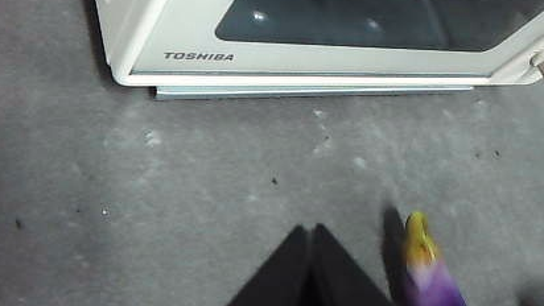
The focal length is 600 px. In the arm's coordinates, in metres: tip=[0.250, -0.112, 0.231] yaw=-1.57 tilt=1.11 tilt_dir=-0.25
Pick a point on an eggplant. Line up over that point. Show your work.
Eggplant: at (446, 300)
Where the gripper would land: below the picture
Gap right in the picture ≈ 0.188 m
Gap up in the picture ≈ 0.087 m
Picture right, in the arm's axes = (cos(yaw), sin(yaw)) = (cos(-1.57), sin(-1.57)) = (0.001, -1.000)
Picture up, in the arm's axes = (-sin(yaw), cos(yaw)) = (1.000, 0.001)
Move = gap right × picture right + gap up × picture up = 0.188 × (0.001, -1.000) + 0.087 × (1.000, 0.001) = (0.087, -0.188) m
New position = tip + move = (0.250, -0.112) + (0.087, -0.188) = (0.337, -0.300) m
Length of the move = √(0.087² + (-0.188)²) = 0.207 m
Lined up before the move (within 0.02 m)? 0.207 ≥ 0.02, so no
